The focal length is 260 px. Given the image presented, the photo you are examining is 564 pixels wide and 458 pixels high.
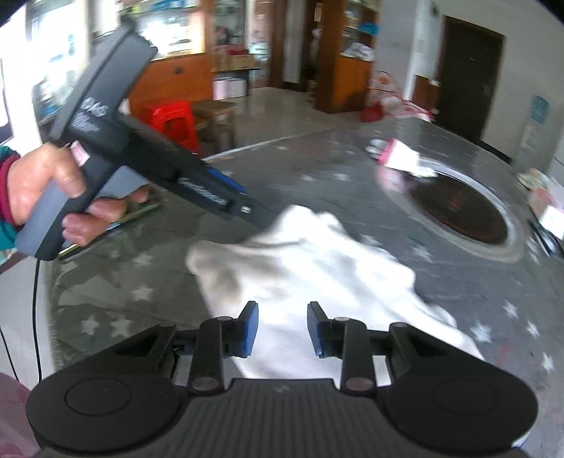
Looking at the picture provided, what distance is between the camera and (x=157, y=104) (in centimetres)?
148.5

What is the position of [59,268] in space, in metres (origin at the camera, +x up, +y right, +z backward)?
(-0.030, -0.266, -0.226)

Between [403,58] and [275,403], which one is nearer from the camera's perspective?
[275,403]

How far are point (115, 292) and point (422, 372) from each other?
255 mm

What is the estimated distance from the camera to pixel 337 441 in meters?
0.036

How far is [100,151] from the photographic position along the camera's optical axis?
120 millimetres

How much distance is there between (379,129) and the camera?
643 mm

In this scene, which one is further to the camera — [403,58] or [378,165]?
[403,58]

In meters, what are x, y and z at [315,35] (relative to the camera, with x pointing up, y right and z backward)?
(2.867, 0.459, -2.740)

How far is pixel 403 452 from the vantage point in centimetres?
3.2

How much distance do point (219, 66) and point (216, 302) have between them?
4034 mm

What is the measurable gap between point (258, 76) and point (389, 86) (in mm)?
2358

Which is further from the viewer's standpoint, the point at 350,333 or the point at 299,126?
the point at 299,126

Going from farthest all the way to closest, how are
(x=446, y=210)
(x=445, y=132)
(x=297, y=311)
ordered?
(x=445, y=132) > (x=446, y=210) > (x=297, y=311)

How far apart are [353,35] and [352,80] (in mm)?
738

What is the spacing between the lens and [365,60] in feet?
9.342

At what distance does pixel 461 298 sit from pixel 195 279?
27.8 centimetres

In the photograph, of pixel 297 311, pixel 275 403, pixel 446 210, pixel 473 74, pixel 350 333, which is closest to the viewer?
pixel 275 403

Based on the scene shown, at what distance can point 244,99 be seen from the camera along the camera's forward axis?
11.618 ft

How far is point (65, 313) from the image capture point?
0.187 meters

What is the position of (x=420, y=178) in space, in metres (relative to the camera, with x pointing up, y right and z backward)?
(0.123, 0.264, -0.438)

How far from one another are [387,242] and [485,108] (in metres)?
4.389

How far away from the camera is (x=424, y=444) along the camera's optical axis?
3.2 centimetres
